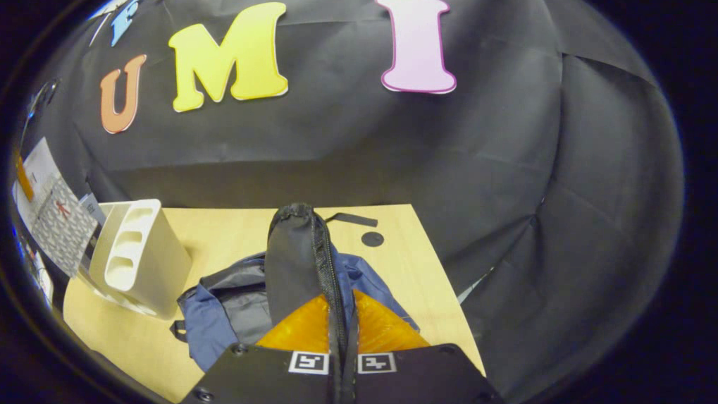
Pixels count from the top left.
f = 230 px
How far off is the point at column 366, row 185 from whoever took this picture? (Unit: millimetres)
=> 647 mm.
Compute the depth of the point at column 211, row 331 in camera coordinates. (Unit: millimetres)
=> It's 284 mm away.
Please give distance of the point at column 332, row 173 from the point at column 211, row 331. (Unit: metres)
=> Approximately 0.51 m.
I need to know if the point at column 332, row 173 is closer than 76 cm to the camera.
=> Yes
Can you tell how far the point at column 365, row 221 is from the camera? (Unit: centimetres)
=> 64 cm.
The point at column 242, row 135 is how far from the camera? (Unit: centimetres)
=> About 53 cm.
